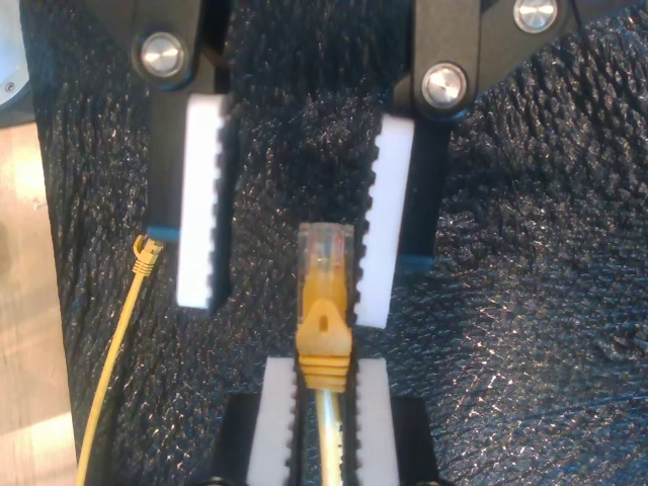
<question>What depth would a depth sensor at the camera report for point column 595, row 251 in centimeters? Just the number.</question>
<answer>37.6</answer>
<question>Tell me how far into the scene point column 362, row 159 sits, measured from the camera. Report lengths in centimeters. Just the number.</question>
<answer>40.0</answer>
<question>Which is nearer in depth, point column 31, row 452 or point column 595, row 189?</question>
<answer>point column 595, row 189</answer>
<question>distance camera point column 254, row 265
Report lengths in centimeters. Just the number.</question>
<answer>40.8</answer>
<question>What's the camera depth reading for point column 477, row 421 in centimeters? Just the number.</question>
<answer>37.9</answer>
